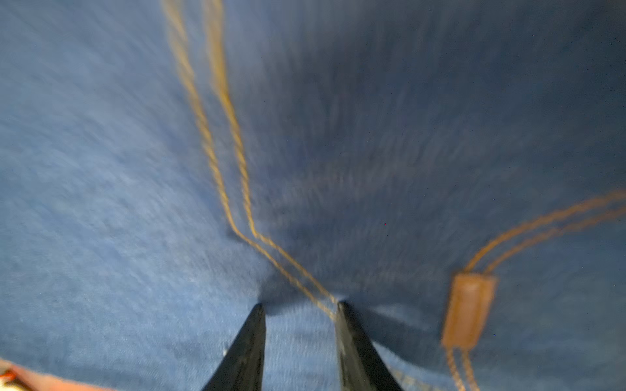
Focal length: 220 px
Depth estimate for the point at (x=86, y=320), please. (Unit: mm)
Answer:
The depth is 123 millimetres.
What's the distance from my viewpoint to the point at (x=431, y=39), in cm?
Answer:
5.1 centimetres, roughly.
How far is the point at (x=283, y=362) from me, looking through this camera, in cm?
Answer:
Roughly 11.4 centimetres from the viewpoint.
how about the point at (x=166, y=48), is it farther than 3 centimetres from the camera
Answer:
yep
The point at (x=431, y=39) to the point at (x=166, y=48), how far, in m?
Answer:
Approximately 0.064 metres.
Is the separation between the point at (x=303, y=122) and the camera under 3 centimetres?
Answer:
nope
